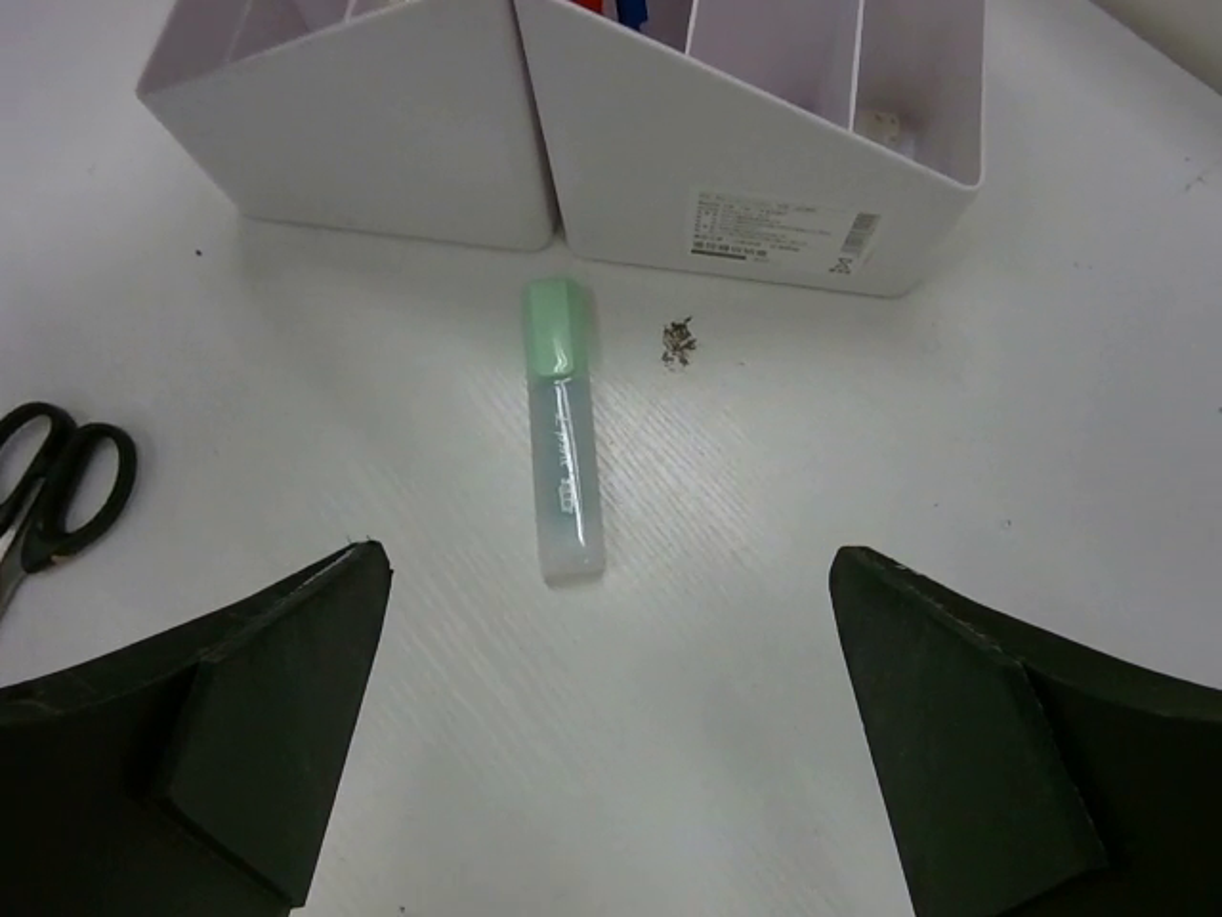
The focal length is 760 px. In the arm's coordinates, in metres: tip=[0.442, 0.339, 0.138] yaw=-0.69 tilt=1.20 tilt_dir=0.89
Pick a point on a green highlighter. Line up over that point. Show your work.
Green highlighter: pixel (566, 501)
Going straight down, the gripper lands at: (617, 633)
Error right in the picture ≈ -0.019 m
Error up in the picture ≈ 0.048 m
Picture right, in the arm's axes = (cos(yaw), sin(yaw)) = (cos(-0.69), sin(-0.69)) = (0.771, -0.637)
Picture up, in the arm's axes = (-sin(yaw), cos(yaw)) = (0.637, 0.771)
Move = error right * picture right + error up * picture up = -0.019 * (0.771, -0.637) + 0.048 * (0.637, 0.771) = (0.016, 0.049) m
Goal = tip + move = (0.442, 0.339) + (0.016, 0.049) = (0.458, 0.388) m
Length of the move = sqrt(0.016^2 + 0.049^2) = 0.052 m
Already lined up (within 0.02 m)? 0.052 >= 0.02, so no
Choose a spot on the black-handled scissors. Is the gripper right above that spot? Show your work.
Black-handled scissors: pixel (35, 507)
Going straight down, the gripper lands at: (617, 633)
Error right in the picture ≈ -0.222 m
Error up in the picture ≈ 0.048 m
Picture right, in the arm's axes = (cos(yaw), sin(yaw)) = (cos(-0.69), sin(-0.69)) = (0.771, -0.637)
Picture up, in the arm's axes = (-sin(yaw), cos(yaw)) = (0.637, 0.771)
Move = error right * picture right + error up * picture up = -0.222 * (0.771, -0.637) + 0.048 * (0.637, 0.771) = (-0.141, 0.178) m
Goal = tip + move = (0.442, 0.339) + (-0.141, 0.178) = (0.301, 0.517) m
Length of the move = sqrt((-0.141)^2 + 0.178^2) = 0.227 m
Lined up (within 0.02 m)? 0.227 >= 0.02, so no
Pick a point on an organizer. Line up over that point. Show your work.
Organizer: pixel (375, 115)
Going straight down, the gripper lands at: (617, 633)
Error right in the picture ≈ -0.076 m
Error up in the picture ≈ 0.156 m
Picture right, in the arm's axes = (cos(yaw), sin(yaw)) = (cos(-0.69), sin(-0.69)) = (0.771, -0.637)
Picture up, in the arm's axes = (-sin(yaw), cos(yaw)) = (0.637, 0.771)
Move = error right * picture right + error up * picture up = -0.076 * (0.771, -0.637) + 0.156 * (0.637, 0.771) = (0.041, 0.169) m
Goal = tip + move = (0.442, 0.339) + (0.041, 0.169) = (0.483, 0.508) m
Length of the move = sqrt(0.041^2 + 0.169^2) = 0.174 m
Already lined up (within 0.02 m)? 0.174 >= 0.02, so no
